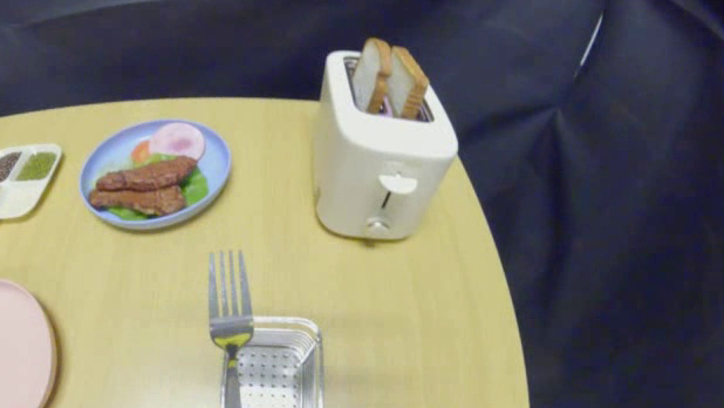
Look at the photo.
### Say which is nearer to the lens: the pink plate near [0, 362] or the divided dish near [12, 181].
The pink plate is closest.

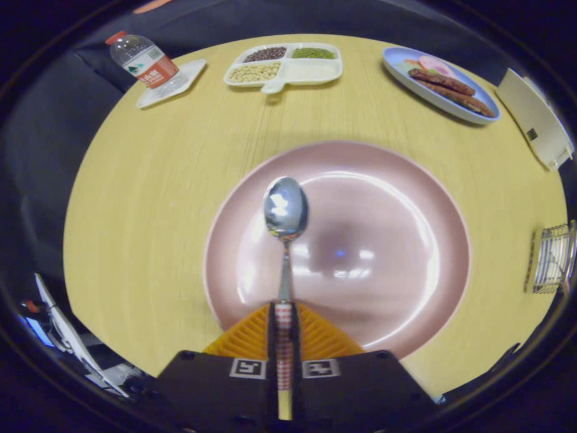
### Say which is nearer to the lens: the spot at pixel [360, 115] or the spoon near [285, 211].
The spoon near [285, 211] is closest.

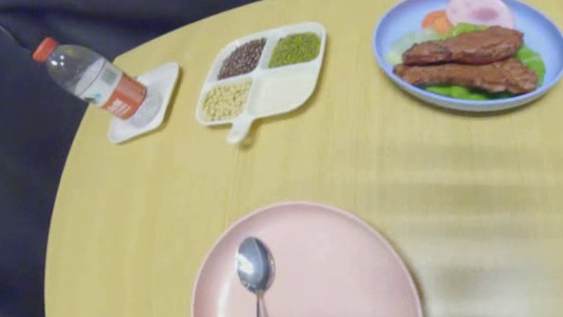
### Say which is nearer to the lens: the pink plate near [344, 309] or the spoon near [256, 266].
The pink plate is closest.

